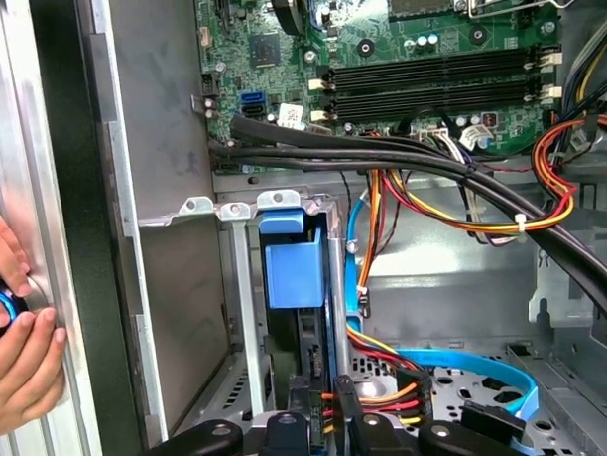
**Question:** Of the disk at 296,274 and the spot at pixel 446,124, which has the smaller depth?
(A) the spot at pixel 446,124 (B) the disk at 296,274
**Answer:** B

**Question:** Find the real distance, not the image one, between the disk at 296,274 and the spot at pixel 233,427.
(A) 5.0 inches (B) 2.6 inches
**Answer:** B

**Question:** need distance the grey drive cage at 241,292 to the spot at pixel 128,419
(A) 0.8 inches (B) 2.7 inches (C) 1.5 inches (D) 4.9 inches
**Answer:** B

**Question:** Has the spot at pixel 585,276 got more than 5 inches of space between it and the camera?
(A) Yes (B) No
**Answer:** A

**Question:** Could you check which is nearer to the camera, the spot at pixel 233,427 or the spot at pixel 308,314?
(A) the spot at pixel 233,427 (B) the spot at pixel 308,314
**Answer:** A

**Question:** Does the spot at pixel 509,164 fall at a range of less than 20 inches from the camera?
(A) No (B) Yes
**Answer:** B

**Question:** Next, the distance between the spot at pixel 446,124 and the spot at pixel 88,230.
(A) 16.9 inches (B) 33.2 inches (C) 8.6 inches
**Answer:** C

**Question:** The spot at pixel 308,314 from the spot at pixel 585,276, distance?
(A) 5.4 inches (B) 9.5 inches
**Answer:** A

